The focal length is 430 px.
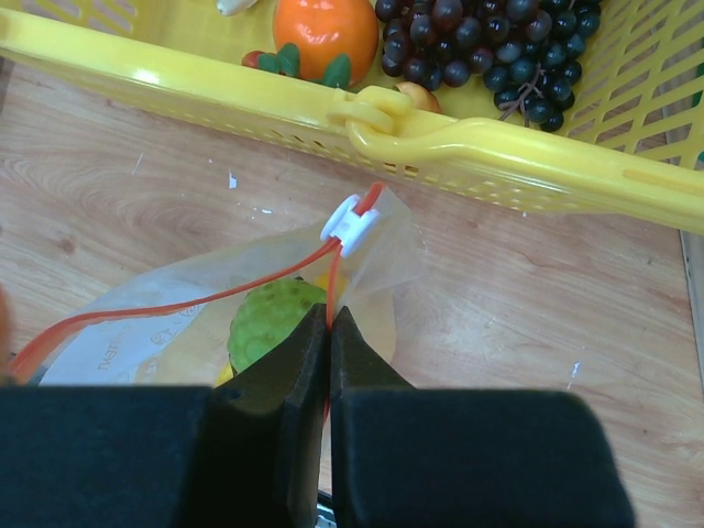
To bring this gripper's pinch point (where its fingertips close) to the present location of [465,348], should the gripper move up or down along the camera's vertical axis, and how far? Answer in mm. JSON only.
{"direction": "down", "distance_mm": 53}

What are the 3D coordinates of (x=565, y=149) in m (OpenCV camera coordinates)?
(0.061, -0.032, 0.120)

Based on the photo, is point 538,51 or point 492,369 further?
point 492,369

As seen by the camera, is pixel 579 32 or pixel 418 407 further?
pixel 579 32

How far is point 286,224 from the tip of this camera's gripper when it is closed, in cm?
23.8

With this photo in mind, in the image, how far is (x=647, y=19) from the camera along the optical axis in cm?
26.1

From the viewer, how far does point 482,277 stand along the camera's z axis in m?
0.356

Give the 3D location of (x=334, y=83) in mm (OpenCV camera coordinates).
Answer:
(-10, -128, 305)

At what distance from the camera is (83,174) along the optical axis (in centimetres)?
39.9

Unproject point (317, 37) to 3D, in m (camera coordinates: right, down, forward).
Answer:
(-0.023, -0.163, 0.309)

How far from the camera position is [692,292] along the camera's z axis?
0.333m

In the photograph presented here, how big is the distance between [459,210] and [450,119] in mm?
237

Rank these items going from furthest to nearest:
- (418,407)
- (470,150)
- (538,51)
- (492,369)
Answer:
(492,369) > (538,51) > (470,150) > (418,407)

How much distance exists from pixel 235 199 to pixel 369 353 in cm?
31.1

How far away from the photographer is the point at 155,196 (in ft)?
1.281

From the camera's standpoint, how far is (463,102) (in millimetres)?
347

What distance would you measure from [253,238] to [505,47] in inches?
9.81

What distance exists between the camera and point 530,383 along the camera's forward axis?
0.351m

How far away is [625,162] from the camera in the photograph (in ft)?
0.387

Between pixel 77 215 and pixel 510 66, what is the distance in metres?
0.398

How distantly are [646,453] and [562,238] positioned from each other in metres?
0.186

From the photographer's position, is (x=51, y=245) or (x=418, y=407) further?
(x=51, y=245)

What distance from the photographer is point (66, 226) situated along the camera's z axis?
1.316 feet

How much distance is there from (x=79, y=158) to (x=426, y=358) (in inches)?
14.49

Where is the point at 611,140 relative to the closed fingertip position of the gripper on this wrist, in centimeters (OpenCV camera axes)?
(16.6, -9.3, 10.8)

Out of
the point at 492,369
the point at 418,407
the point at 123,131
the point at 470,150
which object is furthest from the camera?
the point at 123,131

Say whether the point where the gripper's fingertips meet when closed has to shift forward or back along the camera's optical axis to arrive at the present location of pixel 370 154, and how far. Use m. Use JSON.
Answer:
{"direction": "back", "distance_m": 0.021}
